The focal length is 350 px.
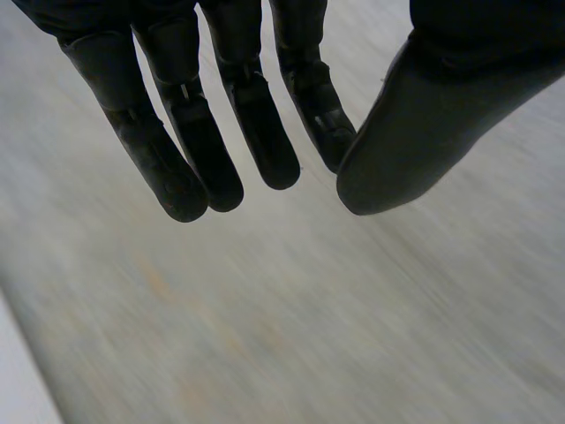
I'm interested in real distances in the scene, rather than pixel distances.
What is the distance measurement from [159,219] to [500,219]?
0.601 meters

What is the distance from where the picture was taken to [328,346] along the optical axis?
0.541 metres

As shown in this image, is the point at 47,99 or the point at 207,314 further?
the point at 47,99

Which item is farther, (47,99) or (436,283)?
(47,99)

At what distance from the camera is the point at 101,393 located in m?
0.532

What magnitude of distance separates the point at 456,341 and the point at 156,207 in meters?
0.553

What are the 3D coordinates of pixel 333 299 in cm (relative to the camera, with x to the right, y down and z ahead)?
(8.1, 13.8, 56.4)

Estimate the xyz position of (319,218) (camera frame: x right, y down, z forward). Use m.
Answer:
(0.063, 0.006, 0.612)

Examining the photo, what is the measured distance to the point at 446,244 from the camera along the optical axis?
58.8 centimetres

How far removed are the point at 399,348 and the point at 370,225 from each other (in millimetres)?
203

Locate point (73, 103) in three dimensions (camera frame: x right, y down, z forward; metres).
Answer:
(-0.442, -0.234, 0.724)

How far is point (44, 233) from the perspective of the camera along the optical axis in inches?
24.73

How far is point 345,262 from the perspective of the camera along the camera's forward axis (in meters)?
0.584

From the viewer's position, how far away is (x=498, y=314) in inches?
21.52

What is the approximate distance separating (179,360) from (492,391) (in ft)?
1.562

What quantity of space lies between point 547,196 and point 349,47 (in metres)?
0.482

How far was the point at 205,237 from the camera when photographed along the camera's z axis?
1.998 feet

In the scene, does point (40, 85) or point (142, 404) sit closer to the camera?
point (142, 404)

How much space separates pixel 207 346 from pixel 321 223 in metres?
0.276

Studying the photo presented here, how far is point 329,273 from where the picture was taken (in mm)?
579

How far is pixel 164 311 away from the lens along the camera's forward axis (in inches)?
22.41
